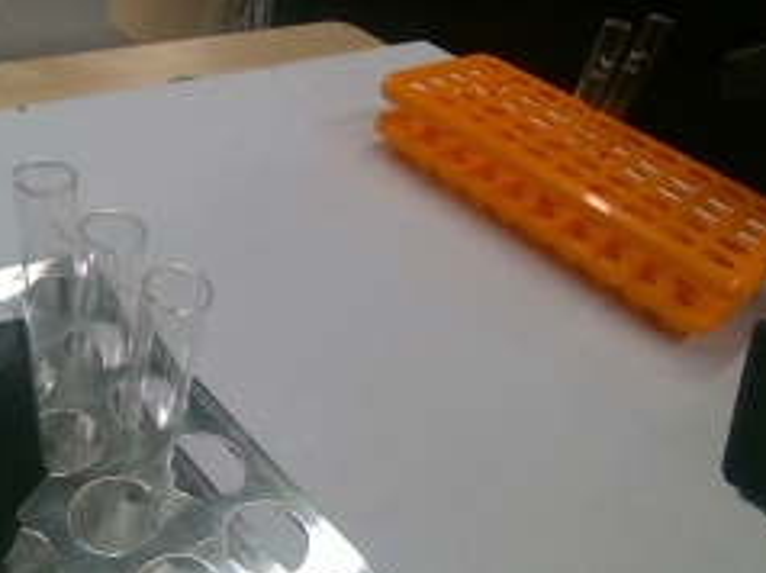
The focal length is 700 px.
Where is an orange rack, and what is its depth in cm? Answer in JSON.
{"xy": [677, 239], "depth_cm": 36.4}
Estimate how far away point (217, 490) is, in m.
0.16
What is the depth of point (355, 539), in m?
0.24
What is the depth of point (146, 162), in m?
0.39
